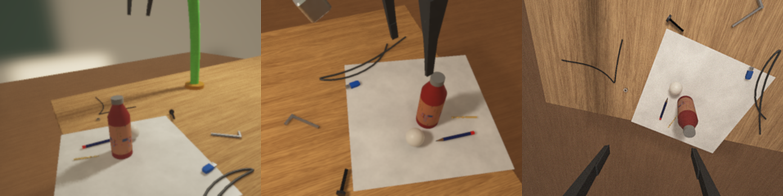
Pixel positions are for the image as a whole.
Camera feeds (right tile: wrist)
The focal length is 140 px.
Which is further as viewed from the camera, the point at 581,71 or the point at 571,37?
the point at 581,71

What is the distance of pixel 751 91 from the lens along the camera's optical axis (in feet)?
1.368

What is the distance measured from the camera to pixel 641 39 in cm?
40.2

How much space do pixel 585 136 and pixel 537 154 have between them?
3.017 ft

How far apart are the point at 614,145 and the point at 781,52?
176.5 cm

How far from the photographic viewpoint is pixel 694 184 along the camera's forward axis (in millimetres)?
1854

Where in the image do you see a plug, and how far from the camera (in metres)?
(749,73), 0.385 metres

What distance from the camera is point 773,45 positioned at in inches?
13.84

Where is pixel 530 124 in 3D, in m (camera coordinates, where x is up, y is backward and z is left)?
(-0.317, -1.794, 1.516)

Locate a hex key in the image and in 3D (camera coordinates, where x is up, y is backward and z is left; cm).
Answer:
(750, 13), at (21.6, -32.4, -25.1)

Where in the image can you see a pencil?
(663, 109)

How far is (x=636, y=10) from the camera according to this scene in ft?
1.214

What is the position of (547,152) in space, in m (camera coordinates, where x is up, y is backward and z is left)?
(-0.748, -2.000, 1.455)

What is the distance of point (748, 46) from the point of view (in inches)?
14.26

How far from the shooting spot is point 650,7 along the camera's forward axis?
361 millimetres

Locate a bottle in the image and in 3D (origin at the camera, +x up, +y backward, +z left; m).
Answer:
[687, 116], at (-0.047, -0.357, -0.094)

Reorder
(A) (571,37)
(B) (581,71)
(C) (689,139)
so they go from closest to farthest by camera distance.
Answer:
1. (A) (571,37)
2. (B) (581,71)
3. (C) (689,139)

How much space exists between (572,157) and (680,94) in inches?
82.07

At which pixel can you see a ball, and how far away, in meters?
(675, 88), 0.409 meters

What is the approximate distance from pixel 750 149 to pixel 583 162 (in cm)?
214.5

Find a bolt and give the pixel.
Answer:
(673, 22)

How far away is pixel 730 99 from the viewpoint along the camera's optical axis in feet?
1.446

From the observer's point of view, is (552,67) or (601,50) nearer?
(601,50)
